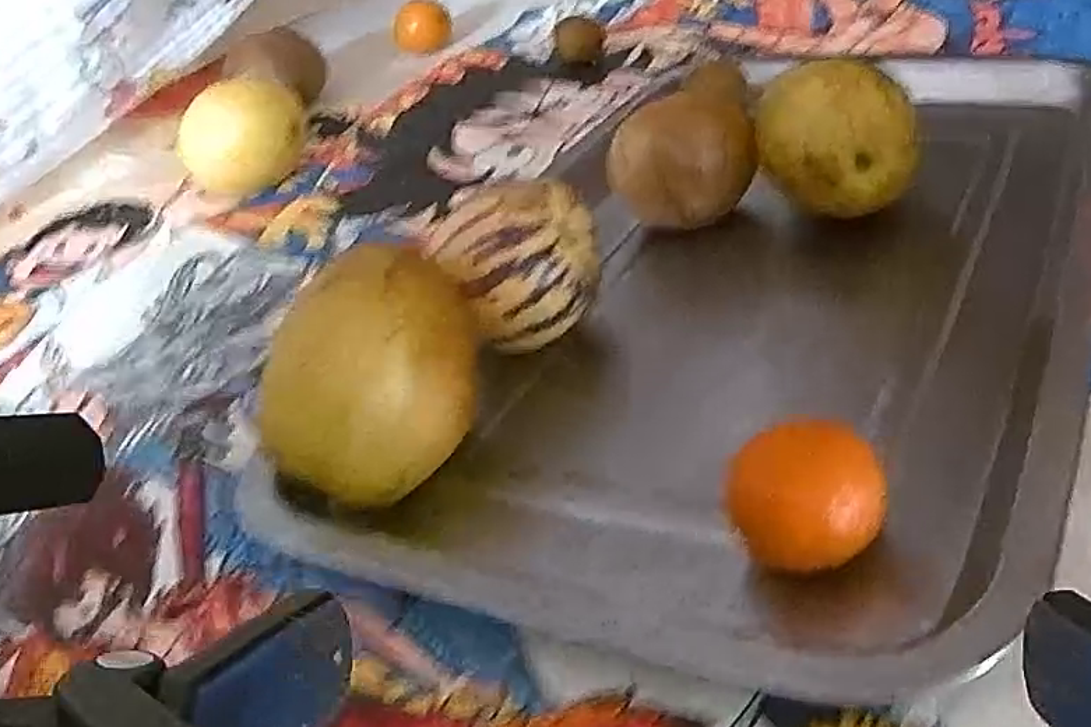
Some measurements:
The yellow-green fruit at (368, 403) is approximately 5.4 centimetres in width.
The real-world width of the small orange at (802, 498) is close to 3.2 centimetres.
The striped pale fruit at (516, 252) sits 27.7 centimetres from the camera.
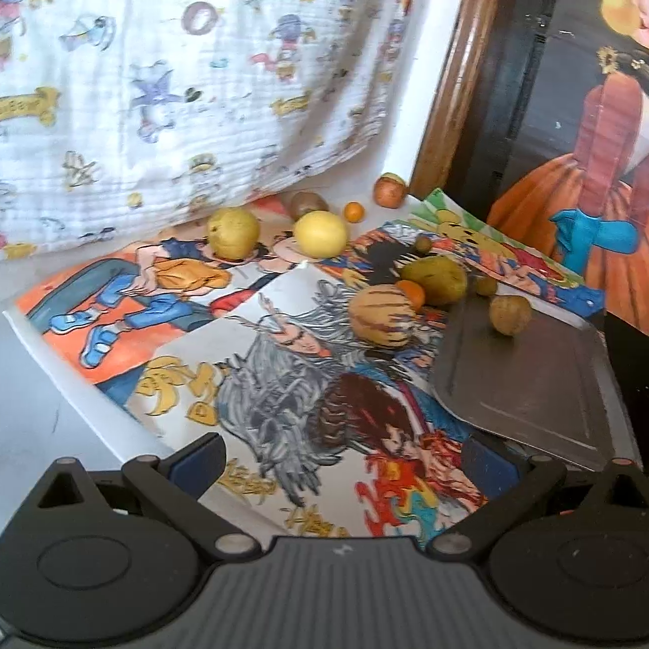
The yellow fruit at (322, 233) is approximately 5.6 centimetres in width.
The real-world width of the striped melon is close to 4.9 centimetres.
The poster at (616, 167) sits 66.0 centimetres from the camera.
